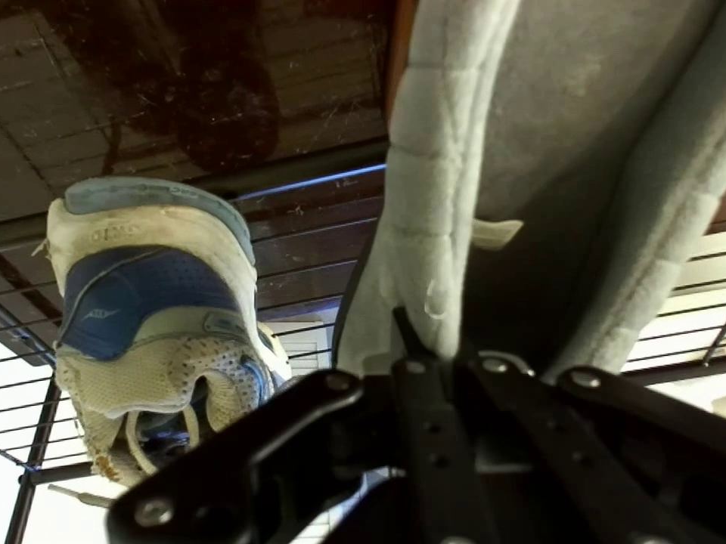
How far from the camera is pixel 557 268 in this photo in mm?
178

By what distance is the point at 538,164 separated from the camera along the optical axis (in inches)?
6.39

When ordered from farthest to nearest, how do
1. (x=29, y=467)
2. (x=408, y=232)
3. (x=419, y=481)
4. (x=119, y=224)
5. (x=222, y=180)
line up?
(x=29, y=467) → (x=222, y=180) → (x=119, y=224) → (x=408, y=232) → (x=419, y=481)

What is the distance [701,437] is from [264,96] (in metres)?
0.340

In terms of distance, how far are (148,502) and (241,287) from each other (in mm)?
178

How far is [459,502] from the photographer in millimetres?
78

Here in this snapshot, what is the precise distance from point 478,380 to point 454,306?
23 mm

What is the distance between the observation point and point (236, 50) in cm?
35.3

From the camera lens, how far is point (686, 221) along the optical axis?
0.146m

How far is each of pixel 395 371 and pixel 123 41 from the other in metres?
0.312

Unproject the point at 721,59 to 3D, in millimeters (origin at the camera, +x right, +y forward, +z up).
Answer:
(83, 135, 49)

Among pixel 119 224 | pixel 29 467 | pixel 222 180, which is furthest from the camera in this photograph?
pixel 29 467

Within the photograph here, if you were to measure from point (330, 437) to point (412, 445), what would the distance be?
2.8cm

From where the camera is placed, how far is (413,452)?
91mm

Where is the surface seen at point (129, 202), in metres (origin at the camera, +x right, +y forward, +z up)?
(-0.094, 0.218, 0.028)

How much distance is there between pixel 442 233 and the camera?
0.435 feet

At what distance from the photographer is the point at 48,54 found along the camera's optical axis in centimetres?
33.8

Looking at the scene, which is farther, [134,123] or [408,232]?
[134,123]

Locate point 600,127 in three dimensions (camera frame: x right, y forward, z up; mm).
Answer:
(64, 156, 39)

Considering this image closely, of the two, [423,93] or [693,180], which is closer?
[423,93]

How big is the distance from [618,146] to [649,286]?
39 mm

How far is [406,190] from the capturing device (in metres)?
0.131

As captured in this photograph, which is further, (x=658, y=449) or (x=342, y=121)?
(x=342, y=121)
